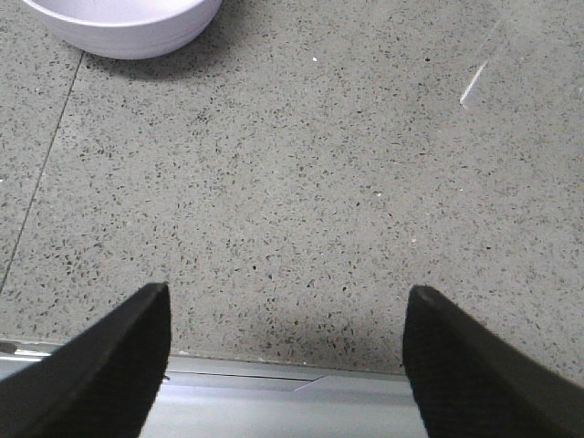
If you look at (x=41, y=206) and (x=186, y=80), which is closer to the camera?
(x=41, y=206)

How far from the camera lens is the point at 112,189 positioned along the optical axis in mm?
268

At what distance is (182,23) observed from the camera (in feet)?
0.858

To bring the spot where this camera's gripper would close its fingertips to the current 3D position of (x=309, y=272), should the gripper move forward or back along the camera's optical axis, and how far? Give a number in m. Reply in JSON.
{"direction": "forward", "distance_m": 0.138}

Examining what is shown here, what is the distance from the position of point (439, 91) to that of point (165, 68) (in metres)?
0.191

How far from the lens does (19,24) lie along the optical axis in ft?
1.026

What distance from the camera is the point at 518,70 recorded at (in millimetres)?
340

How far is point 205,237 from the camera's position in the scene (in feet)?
0.856

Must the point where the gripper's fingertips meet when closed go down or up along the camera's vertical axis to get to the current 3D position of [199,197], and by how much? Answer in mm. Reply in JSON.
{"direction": "up", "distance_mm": 34}

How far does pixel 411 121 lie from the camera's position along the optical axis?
1.017 ft

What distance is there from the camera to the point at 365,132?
0.303 meters

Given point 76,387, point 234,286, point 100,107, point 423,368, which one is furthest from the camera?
point 100,107

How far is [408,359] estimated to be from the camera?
0.117 metres

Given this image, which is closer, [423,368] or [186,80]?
[423,368]

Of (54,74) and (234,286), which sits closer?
(234,286)

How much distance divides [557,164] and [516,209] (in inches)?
1.98

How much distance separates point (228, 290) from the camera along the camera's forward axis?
0.249 metres

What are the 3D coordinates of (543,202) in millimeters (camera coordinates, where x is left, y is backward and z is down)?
(-162, -293, -2)

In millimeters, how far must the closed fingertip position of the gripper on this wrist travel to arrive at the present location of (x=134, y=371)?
42

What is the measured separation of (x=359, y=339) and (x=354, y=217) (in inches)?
2.83

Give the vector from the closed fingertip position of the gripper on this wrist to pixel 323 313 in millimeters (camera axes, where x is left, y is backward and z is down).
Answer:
(-18, -128, 30)

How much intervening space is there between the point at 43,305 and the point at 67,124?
0.369ft

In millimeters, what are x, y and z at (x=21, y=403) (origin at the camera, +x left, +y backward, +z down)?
(38, -65, 28)

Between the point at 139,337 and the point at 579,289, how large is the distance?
0.879 feet

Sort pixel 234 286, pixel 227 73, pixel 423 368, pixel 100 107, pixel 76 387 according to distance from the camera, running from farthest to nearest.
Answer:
pixel 227 73
pixel 100 107
pixel 234 286
pixel 423 368
pixel 76 387

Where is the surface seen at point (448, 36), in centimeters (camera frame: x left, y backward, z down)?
(-12.0, -34.8, -12.9)

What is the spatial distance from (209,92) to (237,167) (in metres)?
0.060
